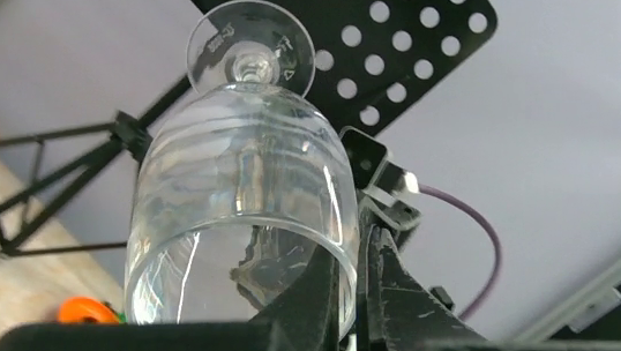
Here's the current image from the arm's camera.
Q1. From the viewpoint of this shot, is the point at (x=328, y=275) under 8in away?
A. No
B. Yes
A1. B

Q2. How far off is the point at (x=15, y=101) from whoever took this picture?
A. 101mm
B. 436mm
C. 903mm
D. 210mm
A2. C

